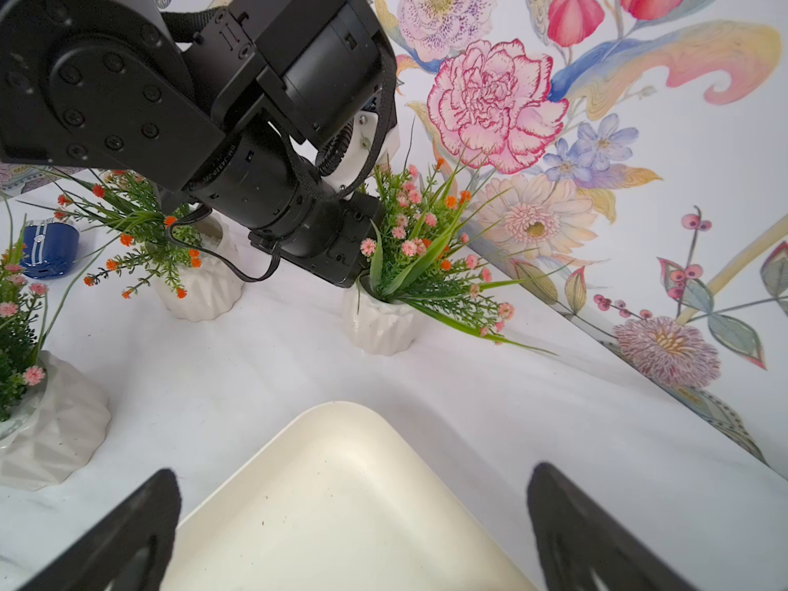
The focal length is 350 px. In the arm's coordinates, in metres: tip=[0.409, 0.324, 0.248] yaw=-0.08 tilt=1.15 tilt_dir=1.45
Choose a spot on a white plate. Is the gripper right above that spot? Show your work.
White plate: pixel (333, 531)
Going straight down, the gripper lands at: (324, 562)
Offset right in the picture ≈ 0.007 m
Offset up in the picture ≈ 0.020 m
Picture right, in the arm's axes = (cos(yaw), sin(yaw)) = (cos(-0.08), sin(-0.08)) = (0.997, -0.080)
Picture up, in the arm's axes = (-sin(yaw), cos(yaw)) = (0.080, 0.997)
Move = offset right × picture right + offset up × picture up = 0.007 × (0.997, -0.080) + 0.020 × (0.080, 0.997) = (0.009, 0.019) m
New position = tip + move = (0.409, 0.324) + (0.009, 0.019) = (0.418, 0.343) m
Distance to move = √(0.009² + 0.019²) = 0.021 m
Lined up (within 0.02 m)? 0.021 ≥ 0.02, so no
